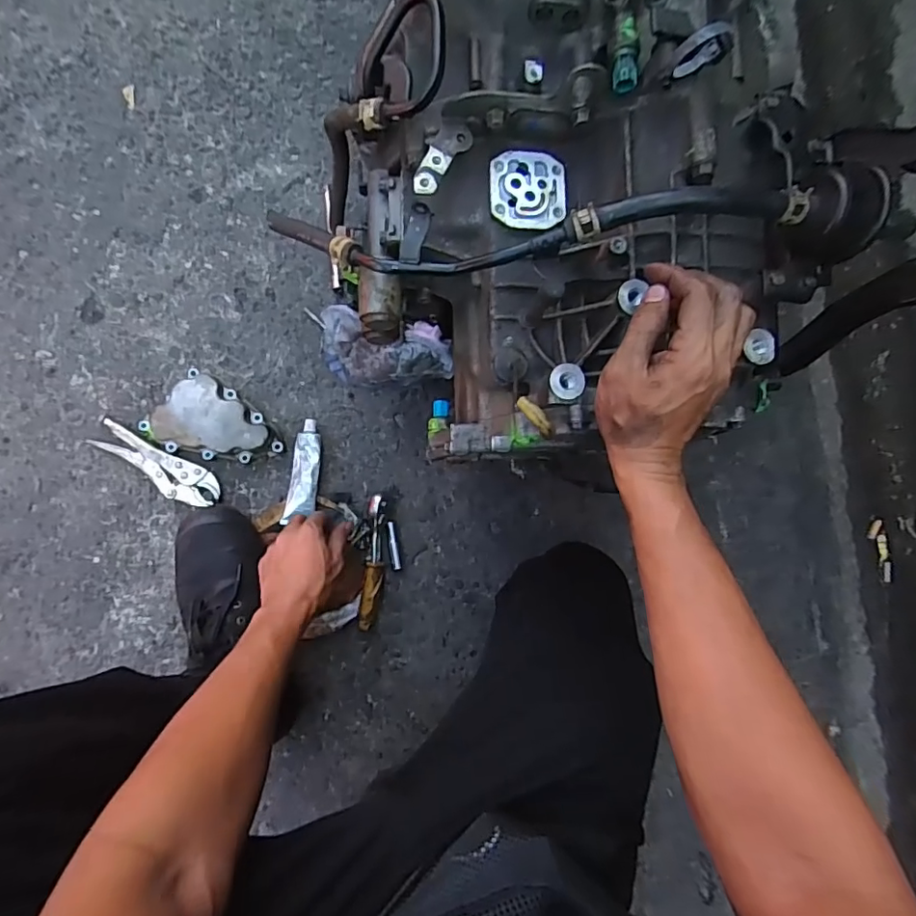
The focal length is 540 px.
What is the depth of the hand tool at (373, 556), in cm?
70.2
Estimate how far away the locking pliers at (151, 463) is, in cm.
68.9
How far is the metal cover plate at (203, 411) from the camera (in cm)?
68.6
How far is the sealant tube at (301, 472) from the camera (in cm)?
70.1
